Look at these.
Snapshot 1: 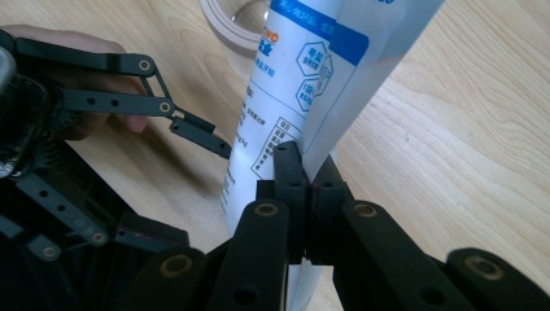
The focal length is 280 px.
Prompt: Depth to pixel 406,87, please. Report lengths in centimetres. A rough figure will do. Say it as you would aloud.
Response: Twenty-four centimetres.

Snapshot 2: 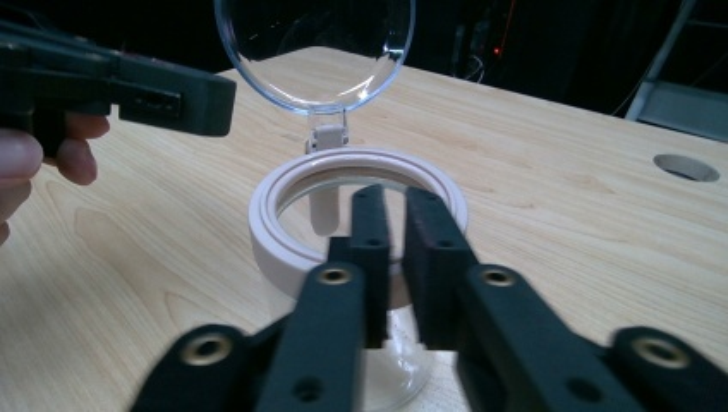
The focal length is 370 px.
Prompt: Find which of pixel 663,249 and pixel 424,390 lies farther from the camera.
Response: Pixel 663,249.

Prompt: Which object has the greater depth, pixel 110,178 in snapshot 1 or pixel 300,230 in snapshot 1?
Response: Pixel 110,178 in snapshot 1.

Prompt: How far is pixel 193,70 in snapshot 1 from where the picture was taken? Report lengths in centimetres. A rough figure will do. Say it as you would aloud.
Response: Twenty-four centimetres.

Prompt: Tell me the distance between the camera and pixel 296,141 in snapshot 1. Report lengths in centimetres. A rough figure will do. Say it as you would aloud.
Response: Thirteen centimetres.

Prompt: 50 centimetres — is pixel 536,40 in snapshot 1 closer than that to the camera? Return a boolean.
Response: True

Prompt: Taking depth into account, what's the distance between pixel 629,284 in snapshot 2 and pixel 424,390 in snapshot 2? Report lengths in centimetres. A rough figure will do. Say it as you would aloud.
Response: Fifteen centimetres.

